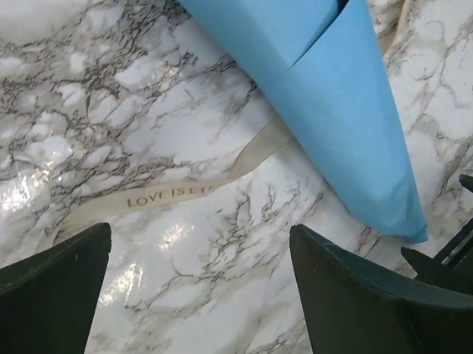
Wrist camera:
Input: In a mirror-image copy of the picture, is the beige printed ribbon at (122, 202) farther right than the blue paper cone at (309, 52)?
Output: yes
Input: If the arm on the image's right takes whichever of the two is further right, which does it take, the blue paper cone at (309, 52) or the beige printed ribbon at (122, 202)?
Output: the blue paper cone
